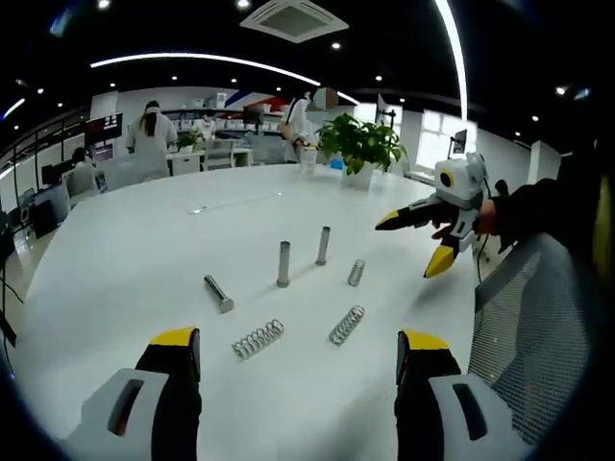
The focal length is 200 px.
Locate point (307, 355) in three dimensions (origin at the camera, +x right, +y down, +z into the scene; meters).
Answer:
(0.003, 0.106, 0.162)

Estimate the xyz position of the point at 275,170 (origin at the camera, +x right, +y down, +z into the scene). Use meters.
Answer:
(-0.155, -0.379, 1.080)

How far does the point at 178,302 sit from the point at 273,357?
0.128m

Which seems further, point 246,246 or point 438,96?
point 438,96

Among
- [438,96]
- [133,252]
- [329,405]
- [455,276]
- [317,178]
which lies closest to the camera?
[329,405]

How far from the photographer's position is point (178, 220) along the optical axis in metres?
0.392

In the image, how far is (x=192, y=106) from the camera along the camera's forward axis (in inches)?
150.42

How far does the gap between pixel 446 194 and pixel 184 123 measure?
562.6 cm

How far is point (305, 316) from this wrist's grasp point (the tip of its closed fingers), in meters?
0.094

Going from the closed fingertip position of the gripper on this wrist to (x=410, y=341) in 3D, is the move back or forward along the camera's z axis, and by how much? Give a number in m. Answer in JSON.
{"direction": "back", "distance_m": 0.031}

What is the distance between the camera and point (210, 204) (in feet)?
1.639

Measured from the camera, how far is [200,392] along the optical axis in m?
0.111

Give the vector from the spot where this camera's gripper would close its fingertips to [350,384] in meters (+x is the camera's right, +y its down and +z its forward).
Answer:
(0.036, 0.065, 0.021)

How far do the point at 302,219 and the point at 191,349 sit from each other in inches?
15.58

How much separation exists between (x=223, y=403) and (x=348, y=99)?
249.08 inches

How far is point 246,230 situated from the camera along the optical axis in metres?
0.382

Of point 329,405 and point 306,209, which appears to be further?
point 306,209

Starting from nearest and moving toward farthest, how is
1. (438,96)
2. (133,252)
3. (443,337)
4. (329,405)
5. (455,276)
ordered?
(329,405) → (443,337) → (133,252) → (455,276) → (438,96)

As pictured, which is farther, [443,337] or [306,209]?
[306,209]

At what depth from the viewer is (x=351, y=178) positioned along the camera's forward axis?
822mm

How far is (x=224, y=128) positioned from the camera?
4306mm

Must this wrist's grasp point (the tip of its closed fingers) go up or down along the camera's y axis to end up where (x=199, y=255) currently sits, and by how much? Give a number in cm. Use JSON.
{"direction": "up", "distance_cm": 3.2}

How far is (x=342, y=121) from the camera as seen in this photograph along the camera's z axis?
77.6 cm

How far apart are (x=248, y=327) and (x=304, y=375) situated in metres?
0.073

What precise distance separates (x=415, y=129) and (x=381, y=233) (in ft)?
17.863

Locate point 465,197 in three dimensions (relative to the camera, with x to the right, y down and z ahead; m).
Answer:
(0.227, -0.058, 0.213)

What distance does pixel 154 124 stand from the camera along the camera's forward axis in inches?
57.87
